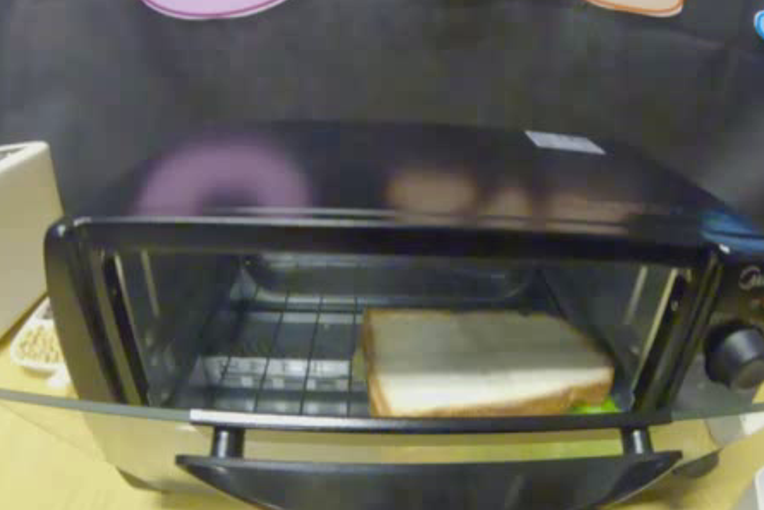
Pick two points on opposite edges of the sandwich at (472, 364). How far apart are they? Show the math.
True size ≈ 11.1 cm
Endpoints: (366, 364), (612, 364)
Apparent size = 612 − 366 = 246 px
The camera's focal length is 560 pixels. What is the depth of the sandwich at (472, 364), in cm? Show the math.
Depth = focal length × true size ÷ apparent size = 560 × 11.1 ÷ 246 = 25.3 cm
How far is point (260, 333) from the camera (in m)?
0.345
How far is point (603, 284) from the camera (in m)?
0.292
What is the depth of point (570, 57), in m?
0.594
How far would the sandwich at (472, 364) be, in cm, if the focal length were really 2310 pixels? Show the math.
Depth = focal length × true size ÷ apparent size = 2310 × 11.1 ÷ 246 = 104.2 cm
